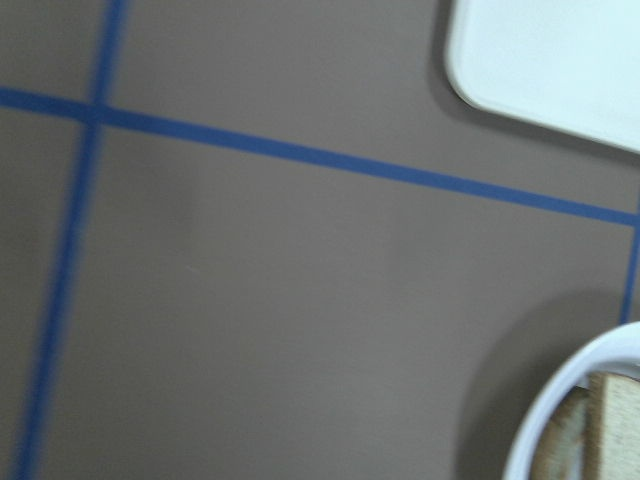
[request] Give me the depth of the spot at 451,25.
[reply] 30.0 centimeters or so.
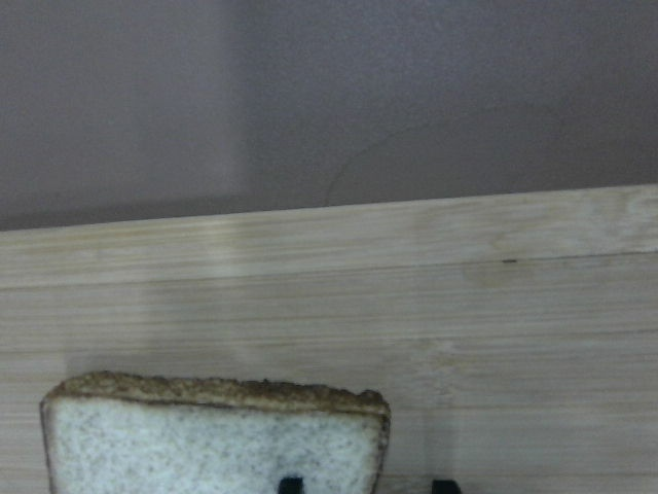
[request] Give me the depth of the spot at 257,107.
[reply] 16.3 centimeters or so.
